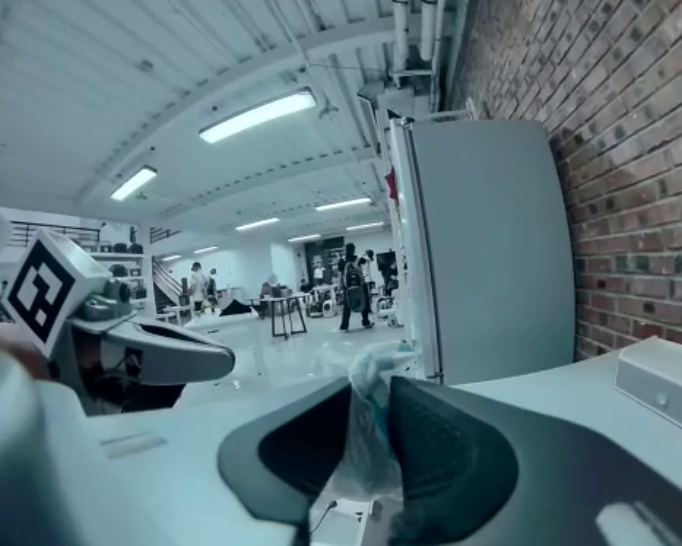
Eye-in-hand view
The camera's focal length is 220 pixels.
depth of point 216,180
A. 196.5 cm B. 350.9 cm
B

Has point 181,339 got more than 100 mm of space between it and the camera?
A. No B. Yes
B

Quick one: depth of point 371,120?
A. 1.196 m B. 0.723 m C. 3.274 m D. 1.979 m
D

